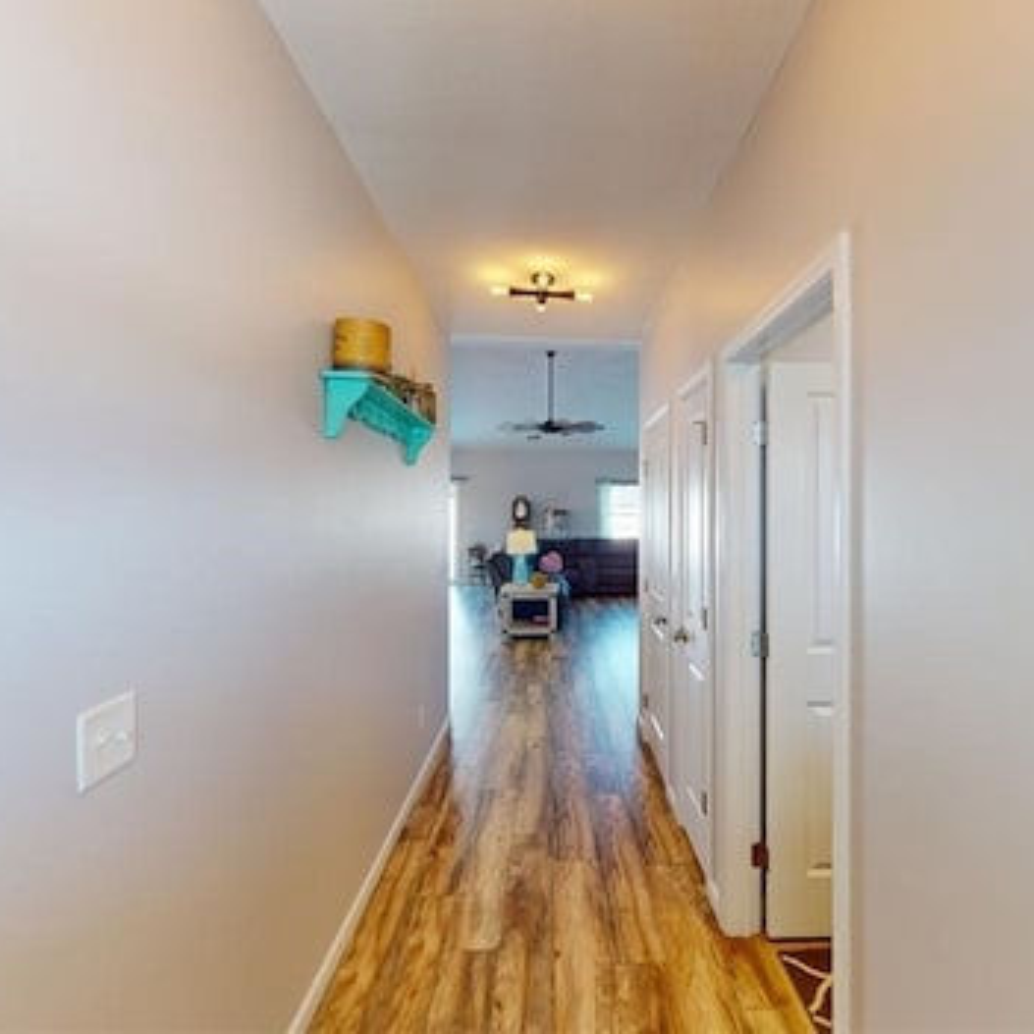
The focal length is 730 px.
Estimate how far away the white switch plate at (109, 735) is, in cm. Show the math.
Edges: (134, 691), (78, 791)
Actual size ~ 17.8 cm
Apparent size = sqrt((134 - 78)**2 + (791 - 691)**2) = 115 px
Distance = focal length * actual size / apparent size = 730 * 17.8 / 115 = 113.0 cm
